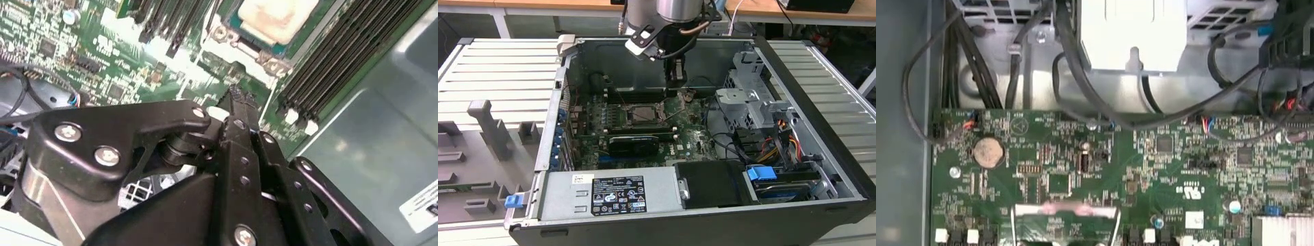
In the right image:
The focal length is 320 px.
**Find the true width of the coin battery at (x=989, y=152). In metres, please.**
0.022

